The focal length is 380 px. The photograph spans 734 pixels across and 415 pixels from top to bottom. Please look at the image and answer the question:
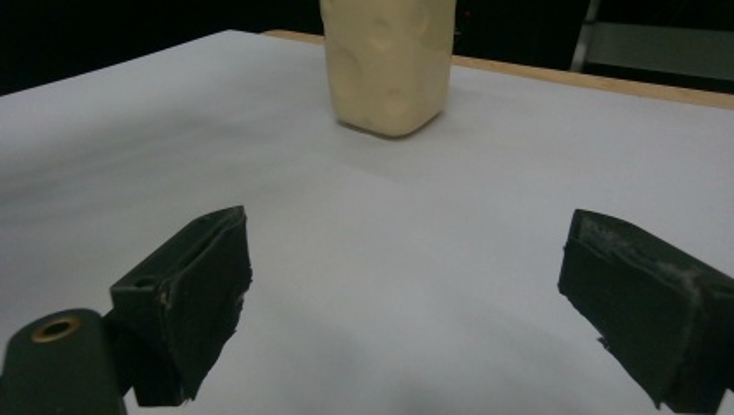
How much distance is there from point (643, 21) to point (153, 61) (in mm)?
1616

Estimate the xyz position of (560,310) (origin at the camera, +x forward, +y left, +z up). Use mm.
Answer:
(173, -90, -48)

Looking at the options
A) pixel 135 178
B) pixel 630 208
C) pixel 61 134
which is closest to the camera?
pixel 630 208

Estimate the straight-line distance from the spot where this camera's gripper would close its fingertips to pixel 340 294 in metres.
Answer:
0.09

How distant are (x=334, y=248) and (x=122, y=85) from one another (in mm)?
397

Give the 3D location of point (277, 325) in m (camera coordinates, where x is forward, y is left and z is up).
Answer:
(0.176, 0.041, -0.056)

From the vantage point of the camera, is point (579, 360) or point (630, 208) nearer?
point (579, 360)

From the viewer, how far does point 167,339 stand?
6.1 cm

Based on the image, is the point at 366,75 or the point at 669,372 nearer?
the point at 669,372

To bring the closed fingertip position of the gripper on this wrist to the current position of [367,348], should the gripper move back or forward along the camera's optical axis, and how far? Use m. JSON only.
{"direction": "forward", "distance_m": 0.052}

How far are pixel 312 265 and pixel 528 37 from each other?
1671mm

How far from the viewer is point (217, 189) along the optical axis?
0.27 meters

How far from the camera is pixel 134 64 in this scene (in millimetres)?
510

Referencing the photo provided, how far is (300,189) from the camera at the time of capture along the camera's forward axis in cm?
26.1

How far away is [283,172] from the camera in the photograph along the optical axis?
27.9cm

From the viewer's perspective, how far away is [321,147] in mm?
303

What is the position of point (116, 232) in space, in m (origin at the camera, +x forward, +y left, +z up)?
(0.235, 0.157, -0.016)

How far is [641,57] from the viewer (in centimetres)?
138.5

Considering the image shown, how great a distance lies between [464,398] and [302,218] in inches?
5.41

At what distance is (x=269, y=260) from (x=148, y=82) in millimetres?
368

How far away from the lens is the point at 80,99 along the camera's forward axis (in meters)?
0.42

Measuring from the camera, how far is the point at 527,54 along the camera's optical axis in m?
1.57

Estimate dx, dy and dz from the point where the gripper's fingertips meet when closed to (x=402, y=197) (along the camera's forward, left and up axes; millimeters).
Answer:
(134, -15, 12)

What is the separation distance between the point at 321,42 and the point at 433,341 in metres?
0.55

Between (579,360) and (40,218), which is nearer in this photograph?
(579,360)

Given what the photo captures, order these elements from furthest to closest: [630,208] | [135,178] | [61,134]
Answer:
[61,134] → [135,178] → [630,208]

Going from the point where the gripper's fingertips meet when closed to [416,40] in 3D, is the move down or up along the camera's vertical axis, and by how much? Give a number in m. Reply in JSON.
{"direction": "up", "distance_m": 0.121}
